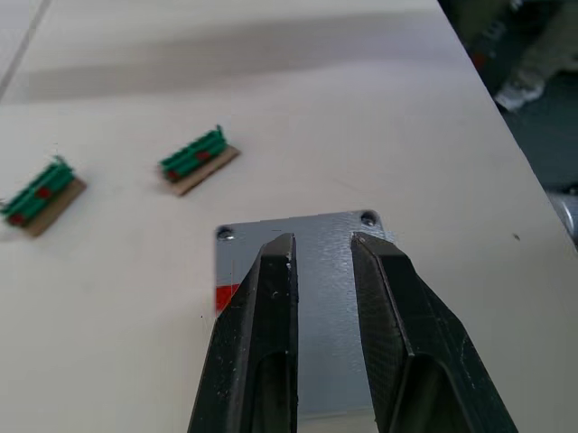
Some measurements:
How far back from the lens is the spot at (32, 253)?
21.7 centimeters
Can you see whether the spot at (371, 264) or the spot at (480, 390) is farther from the camera?
the spot at (371, 264)
What is the depth value of the spot at (173, 188)?
23.0 centimeters
Between the spot at (390, 417) and the spot at (163, 172), what's closest to the camera?
the spot at (390, 417)
How far is the spot at (390, 417) away from the spot at (480, 390)?
1.9 centimeters
depth from camera for the spot at (419, 292)
6.8 centimeters
